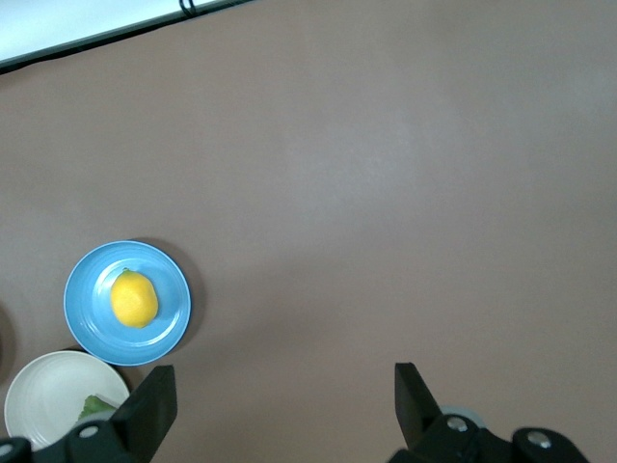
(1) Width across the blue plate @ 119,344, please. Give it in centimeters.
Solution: 19.8 centimeters
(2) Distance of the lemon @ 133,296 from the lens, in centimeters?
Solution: 54.1 centimeters
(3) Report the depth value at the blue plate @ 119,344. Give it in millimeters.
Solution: 597 millimeters
